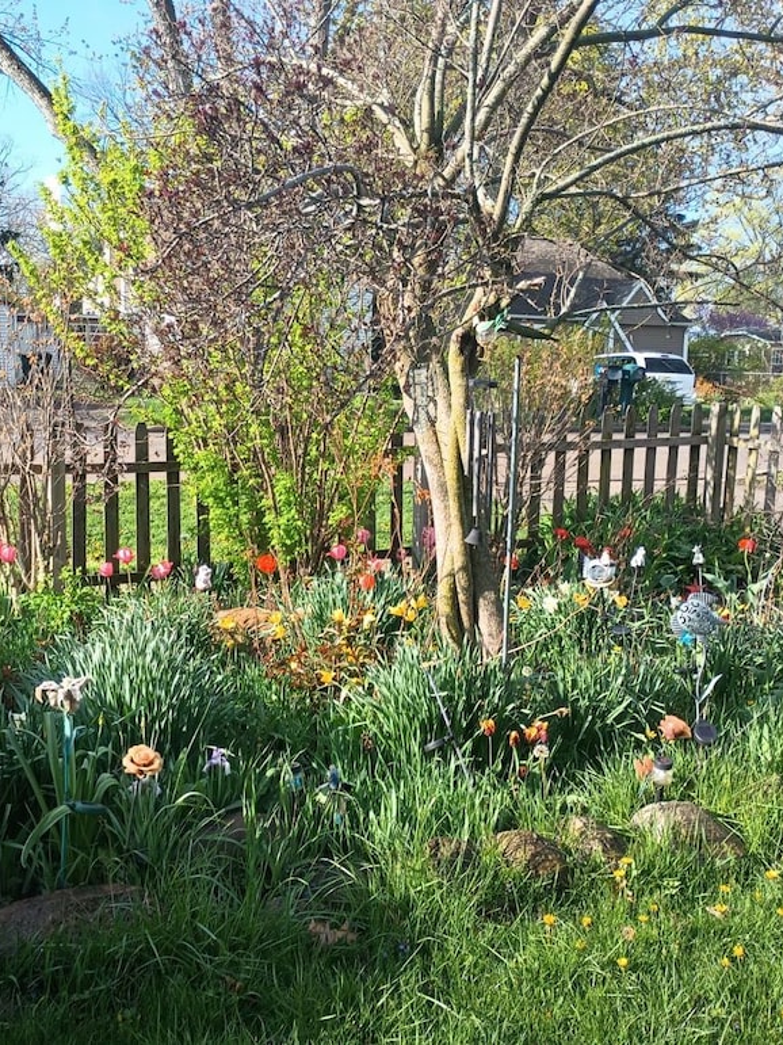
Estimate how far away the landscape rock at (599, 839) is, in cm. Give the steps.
Edge pixels: (564, 824), (625, 855)
Real span ≈ 20.5 cm
Span in pixels = √((625 - 564)² + (855 - 824)²) = 68 px
Focal length ≈ 1030 px
Distance = focal length · real span / span in pixels = 1030 · 20.5 / 68 = 310.5 cm
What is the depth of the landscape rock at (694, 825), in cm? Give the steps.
Edge pixels: (631, 817), (745, 847)
Real span ≈ 35.9 cm
Span in pixels = √((745 - 631)² + (847 - 817)²) = 118 px
Distance = focal length · real span / span in pixels = 1030 · 35.9 / 118 = 313.4 cm
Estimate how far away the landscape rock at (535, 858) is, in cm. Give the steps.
Edge pixels: (494, 838), (567, 871)
Real span ≈ 22.9 cm
Span in pixels = √((567 - 494)² + (871 - 838)²) = 80 px
Distance = focal length · real span / span in pixels = 1030 · 22.9 / 80 = 294.8 cm
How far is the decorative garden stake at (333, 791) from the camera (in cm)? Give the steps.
Edge pixels: (327, 770), (346, 823)
Real span ≈ 17.1 cm
Span in pixels = √((346 - 327)² + (823 - 770)²) = 56 px
Distance = focal length · real span / span in pixels = 1030 · 17.1 / 56 = 314.5 cm
